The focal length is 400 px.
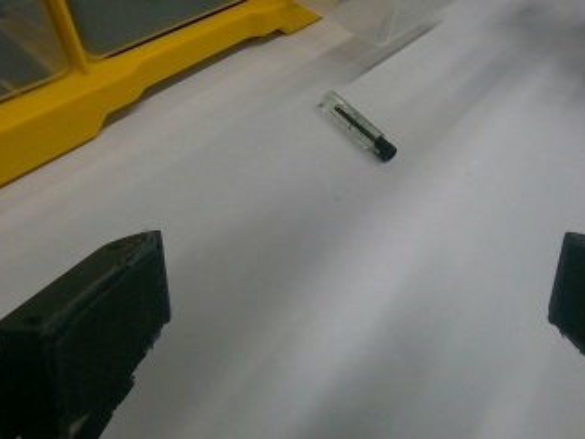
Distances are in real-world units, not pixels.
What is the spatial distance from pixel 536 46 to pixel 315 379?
0.30m

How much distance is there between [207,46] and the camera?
219mm

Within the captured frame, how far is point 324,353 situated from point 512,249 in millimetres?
101

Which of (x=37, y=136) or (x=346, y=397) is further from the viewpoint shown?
(x=37, y=136)

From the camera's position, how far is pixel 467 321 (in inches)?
6.00

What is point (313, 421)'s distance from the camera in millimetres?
129

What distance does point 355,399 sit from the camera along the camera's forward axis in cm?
13.3

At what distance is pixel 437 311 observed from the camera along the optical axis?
0.505ft

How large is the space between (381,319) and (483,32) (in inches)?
10.02

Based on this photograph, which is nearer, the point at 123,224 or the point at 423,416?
the point at 423,416

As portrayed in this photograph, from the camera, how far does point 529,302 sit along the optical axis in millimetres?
159

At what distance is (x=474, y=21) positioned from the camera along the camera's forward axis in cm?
29.9

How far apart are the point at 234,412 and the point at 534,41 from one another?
329mm

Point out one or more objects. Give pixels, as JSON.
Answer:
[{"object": "small clear tube", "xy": [357, 128]}]

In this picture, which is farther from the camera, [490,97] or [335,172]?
[490,97]

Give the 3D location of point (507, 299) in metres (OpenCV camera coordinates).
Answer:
(0.090, 0.033, 0.159)

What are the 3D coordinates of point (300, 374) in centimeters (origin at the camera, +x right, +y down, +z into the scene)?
(0.3, 5.3, 13.7)

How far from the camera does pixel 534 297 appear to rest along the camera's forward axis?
161mm
